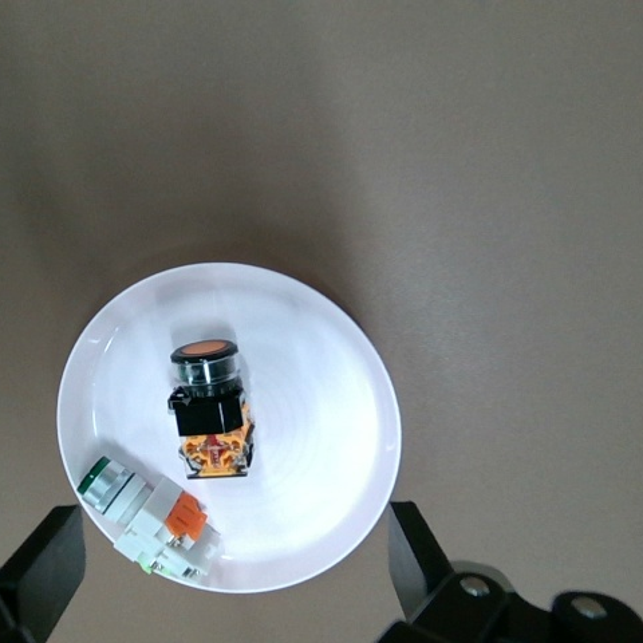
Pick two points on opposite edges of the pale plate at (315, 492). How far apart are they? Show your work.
Physical span ≈ 18.5 cm
Edge pixels: (100, 311), (367, 533)
Span in pixels = √((367 - 100)² + (533 - 311)²) = 347 px
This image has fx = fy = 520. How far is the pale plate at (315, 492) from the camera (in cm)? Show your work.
Depth = focal length × physical span / span in pixels = 520 × 18.5 / 347 = 27.7 cm
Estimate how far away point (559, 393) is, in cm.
26.9
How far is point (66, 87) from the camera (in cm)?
26.8
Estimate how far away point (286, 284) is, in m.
0.26
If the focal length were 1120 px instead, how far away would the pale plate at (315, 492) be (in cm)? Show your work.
Depth = focal length × physical span / span in pixels = 1120 × 18.5 / 347 = 59.7 cm
